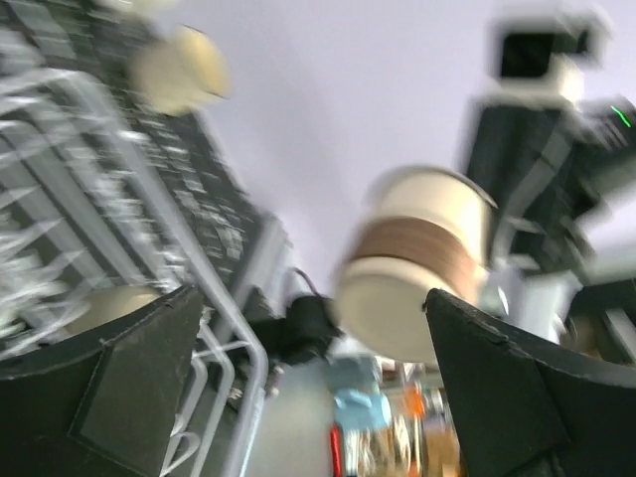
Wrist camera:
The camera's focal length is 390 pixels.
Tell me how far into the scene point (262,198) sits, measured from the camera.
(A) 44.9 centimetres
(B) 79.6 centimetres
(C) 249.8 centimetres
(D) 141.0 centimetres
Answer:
B
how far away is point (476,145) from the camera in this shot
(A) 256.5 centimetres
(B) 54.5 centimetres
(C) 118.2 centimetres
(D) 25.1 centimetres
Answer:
D
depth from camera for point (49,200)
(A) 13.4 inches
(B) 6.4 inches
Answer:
A
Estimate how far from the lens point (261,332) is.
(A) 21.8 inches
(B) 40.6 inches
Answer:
A
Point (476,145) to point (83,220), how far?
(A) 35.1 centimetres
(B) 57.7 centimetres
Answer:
A
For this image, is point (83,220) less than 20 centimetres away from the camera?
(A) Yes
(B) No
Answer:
B
